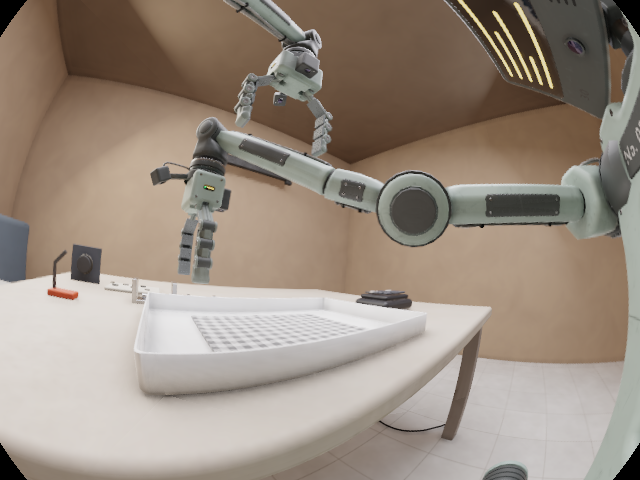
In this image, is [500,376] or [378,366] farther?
[500,376]

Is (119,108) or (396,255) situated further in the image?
(396,255)

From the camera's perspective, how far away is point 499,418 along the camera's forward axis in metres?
0.737

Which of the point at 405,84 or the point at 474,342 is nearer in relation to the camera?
the point at 474,342

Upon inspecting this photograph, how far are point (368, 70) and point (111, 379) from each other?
2.372 meters

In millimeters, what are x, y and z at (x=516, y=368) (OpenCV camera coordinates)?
(1783, 1166, 1285)

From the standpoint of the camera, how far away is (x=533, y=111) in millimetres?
1444

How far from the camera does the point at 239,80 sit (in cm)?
180.9

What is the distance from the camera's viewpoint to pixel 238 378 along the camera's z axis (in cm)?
20.6

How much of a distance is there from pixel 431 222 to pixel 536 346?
8.044 ft

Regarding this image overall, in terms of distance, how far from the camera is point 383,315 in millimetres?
605

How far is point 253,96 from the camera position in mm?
254

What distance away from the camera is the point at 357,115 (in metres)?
2.364

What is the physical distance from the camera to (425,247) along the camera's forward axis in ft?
8.159

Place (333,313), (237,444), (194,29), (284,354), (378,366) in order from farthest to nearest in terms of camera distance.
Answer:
(194,29) → (333,313) → (378,366) → (284,354) → (237,444)

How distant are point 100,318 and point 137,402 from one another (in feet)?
1.027

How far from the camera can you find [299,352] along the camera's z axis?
0.854ft

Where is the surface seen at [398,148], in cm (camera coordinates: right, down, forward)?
(111.5, -130.0, 293.6)

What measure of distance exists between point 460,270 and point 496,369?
1116 mm

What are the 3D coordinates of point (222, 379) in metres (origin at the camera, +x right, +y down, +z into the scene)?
(-0.103, 0.147, 0.195)

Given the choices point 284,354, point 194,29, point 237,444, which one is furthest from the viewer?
point 194,29

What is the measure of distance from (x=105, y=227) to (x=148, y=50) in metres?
1.709

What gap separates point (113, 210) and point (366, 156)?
337.8 centimetres
